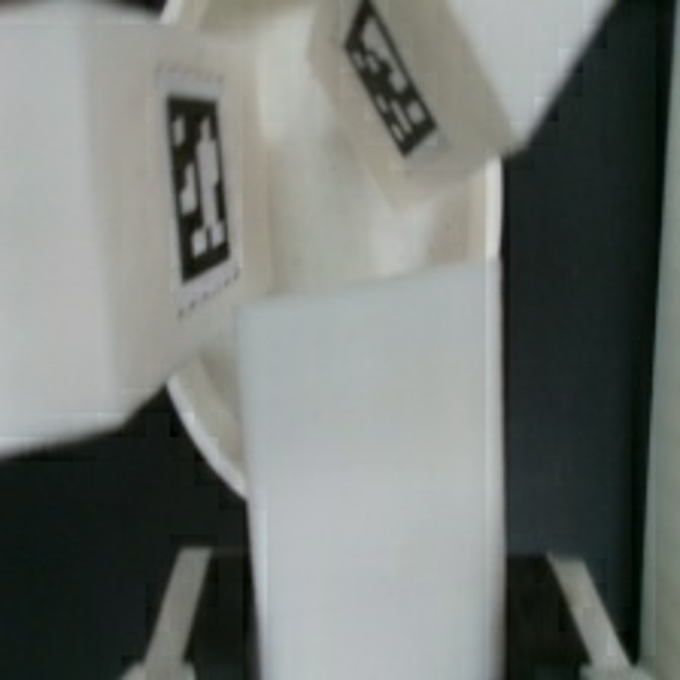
Which one is closer up, the spot at (x=92, y=141) or the spot at (x=502, y=235)?
a) the spot at (x=502, y=235) b) the spot at (x=92, y=141)
=> b
What's the distance from my viewpoint to the spot at (x=387, y=174)?
a) 0.120 m b) 0.246 m
=> a
Is the camera more than 0.1 m away from the spot at (x=53, y=274)?
a) No b) Yes
=> a
Can you tell me which is farther away, the spot at (x=353, y=617) or the spot at (x=645, y=356)?
a) the spot at (x=645, y=356) b) the spot at (x=353, y=617)
=> a
